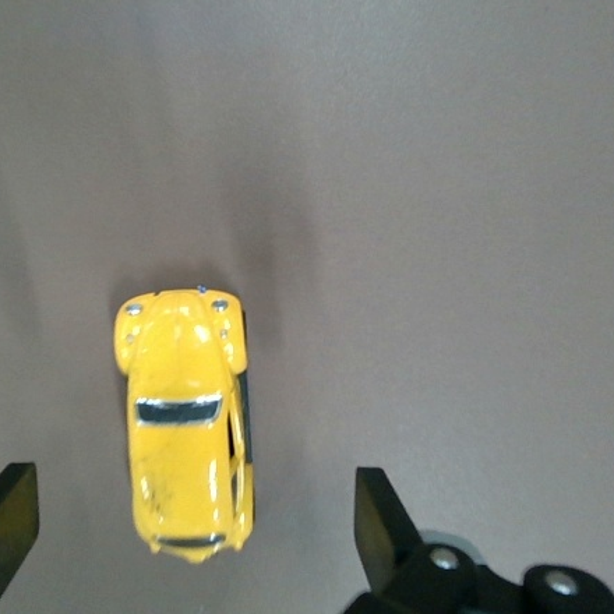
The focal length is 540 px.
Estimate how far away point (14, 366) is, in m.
0.210
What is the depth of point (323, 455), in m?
0.212
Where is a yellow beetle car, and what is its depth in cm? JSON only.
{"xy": [182, 359], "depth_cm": 18.3}
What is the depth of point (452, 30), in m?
0.186
